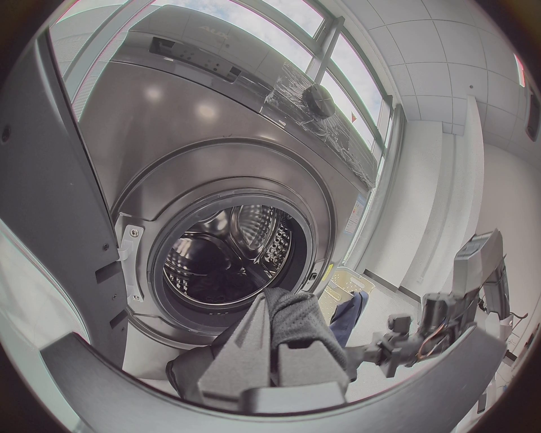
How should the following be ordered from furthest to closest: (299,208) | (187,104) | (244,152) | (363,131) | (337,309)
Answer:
1. (363,131)
2. (337,309)
3. (299,208)
4. (244,152)
5. (187,104)

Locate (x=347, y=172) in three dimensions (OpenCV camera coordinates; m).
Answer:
(0.167, -0.094, 0.290)

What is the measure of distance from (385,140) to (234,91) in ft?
8.904

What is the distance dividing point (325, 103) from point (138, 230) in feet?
1.075

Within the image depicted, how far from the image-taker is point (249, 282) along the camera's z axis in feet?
1.432

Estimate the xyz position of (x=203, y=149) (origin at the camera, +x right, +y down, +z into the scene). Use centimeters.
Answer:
(-8.0, -7.9, 15.6)

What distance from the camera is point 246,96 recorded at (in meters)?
0.150

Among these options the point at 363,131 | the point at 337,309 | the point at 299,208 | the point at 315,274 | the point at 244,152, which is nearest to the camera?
the point at 244,152

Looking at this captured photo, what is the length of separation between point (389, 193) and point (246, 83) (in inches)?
98.32

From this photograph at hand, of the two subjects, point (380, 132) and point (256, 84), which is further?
point (380, 132)

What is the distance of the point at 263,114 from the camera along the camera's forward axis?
16.9cm

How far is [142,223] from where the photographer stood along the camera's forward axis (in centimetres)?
14.8

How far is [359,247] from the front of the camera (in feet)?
6.188

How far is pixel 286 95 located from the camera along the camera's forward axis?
166 mm

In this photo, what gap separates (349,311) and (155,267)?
2.297ft

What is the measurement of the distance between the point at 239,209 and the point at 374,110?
97.78 inches

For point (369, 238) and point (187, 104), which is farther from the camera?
point (369, 238)

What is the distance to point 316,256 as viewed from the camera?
0.344 metres

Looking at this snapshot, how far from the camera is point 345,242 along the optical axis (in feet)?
1.253

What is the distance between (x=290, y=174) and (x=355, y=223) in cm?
26.8

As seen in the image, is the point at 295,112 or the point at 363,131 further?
the point at 363,131

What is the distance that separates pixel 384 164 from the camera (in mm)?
1824

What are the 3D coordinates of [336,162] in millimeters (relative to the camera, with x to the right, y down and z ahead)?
(128, -104, 261)
